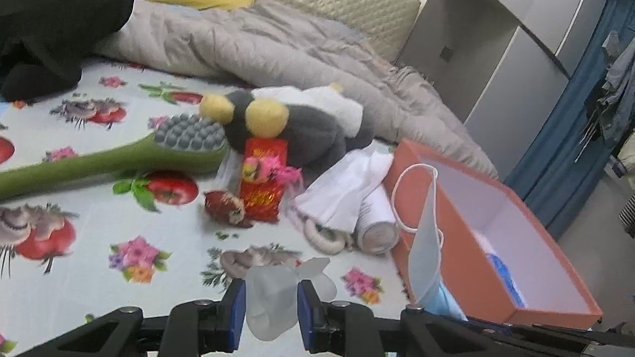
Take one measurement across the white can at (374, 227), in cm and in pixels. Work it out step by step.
Actual size ~ 7.8 cm
Endpoints: (365, 198), (383, 253)
Size in the image = sqrt((383 - 365)**2 + (253 - 198)**2) = 58 px
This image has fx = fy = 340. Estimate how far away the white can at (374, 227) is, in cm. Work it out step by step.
Distance from the camera = focal length * actual size / size in the image = 340 * 7.8 / 58 = 45.7 cm
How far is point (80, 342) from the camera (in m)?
0.075
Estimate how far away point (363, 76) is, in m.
0.942
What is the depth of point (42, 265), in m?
0.247
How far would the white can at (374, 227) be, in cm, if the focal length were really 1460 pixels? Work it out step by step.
Distance from the camera = focal length * actual size / size in the image = 1460 * 7.8 / 58 = 196.3 cm
